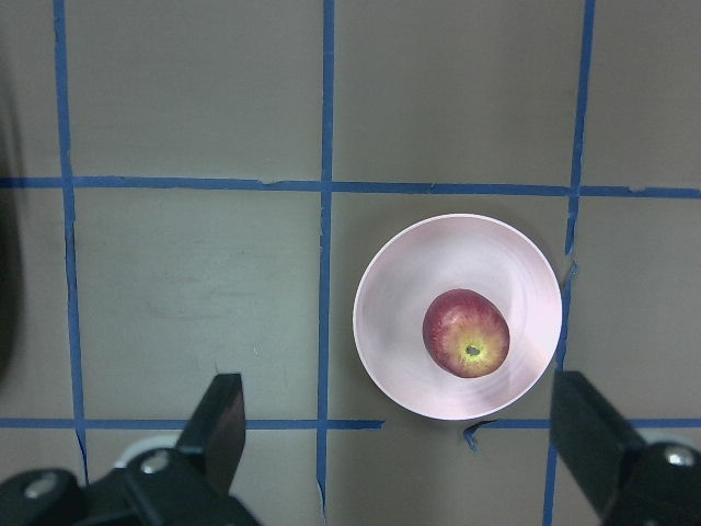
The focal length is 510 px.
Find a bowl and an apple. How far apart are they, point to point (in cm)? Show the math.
Bowl: at (454, 251), depth ≈ 48.7 cm
Apple: at (466, 329), depth ≈ 42.6 cm
Gap in the image plane ≈ 6.6 cm
Depth gap = 48.7 − 42.6 = 6.1 cm
Distance = √(gap in the image plane² + depth gap²) = √(6.6² + 6.1²) = 9.0 cm
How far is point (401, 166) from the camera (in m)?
0.481
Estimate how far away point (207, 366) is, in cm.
49.9
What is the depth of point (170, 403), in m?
0.502
